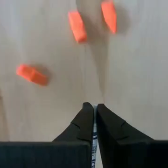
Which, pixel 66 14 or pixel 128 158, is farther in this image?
pixel 66 14

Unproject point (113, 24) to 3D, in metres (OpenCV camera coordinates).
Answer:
(0.023, -0.047, 0.119)

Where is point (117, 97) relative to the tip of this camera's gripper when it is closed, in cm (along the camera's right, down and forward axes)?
(2.2, -0.8, 2.6)

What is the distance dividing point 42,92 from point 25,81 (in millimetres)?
17

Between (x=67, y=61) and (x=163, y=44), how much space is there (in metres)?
0.08

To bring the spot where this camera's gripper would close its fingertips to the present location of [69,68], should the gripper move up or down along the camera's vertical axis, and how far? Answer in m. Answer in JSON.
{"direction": "up", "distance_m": 0.033}

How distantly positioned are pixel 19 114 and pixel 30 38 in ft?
0.21

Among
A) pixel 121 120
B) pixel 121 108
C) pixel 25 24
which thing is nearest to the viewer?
pixel 121 120

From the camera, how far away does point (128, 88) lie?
13.5 centimetres

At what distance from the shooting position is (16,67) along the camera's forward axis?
12.2cm

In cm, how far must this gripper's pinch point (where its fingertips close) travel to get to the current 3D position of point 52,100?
4.1

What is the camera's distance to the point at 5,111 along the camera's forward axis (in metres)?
0.13

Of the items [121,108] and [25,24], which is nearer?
[25,24]

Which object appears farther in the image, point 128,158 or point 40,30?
point 40,30

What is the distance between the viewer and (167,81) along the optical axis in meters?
0.14

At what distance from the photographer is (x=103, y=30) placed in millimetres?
124

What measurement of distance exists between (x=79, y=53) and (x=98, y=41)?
0.02 meters

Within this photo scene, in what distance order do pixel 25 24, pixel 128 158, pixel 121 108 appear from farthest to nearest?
pixel 121 108, pixel 25 24, pixel 128 158

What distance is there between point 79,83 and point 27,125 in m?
0.06

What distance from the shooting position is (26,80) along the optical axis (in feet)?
0.41

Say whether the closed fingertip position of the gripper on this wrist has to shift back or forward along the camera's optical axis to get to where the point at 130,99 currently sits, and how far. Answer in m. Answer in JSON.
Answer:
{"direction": "forward", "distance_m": 0.027}

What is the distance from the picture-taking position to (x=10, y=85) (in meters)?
0.12

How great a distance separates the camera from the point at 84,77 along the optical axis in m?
0.13

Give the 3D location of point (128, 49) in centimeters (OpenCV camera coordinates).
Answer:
(3.8, -2.9, 12.9)

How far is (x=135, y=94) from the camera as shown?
0.448ft

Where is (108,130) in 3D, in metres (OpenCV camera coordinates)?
(0.011, 0.021, 0.067)
